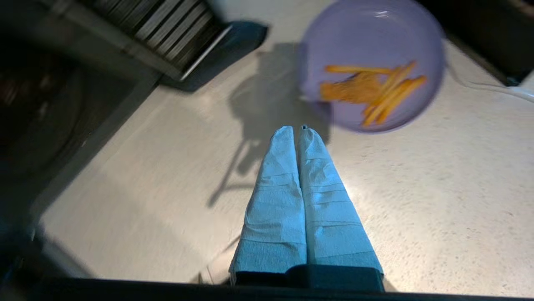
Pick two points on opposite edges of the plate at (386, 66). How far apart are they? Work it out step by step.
Actual span ≈ 19.4 cm
Edge pixels: (299, 66), (444, 66)
Span in pixels = 444 - 299 = 145 px
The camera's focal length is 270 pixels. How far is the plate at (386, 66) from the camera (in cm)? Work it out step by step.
Depth = focal length × actual span / span in pixels = 270 × 19.4 / 145 = 36.1 cm
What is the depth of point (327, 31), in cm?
38.5
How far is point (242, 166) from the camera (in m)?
0.412
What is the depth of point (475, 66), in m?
0.374
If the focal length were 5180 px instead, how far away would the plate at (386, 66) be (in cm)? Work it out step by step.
Depth = focal length × actual span / span in pixels = 5180 × 19.4 / 145 = 693.0 cm
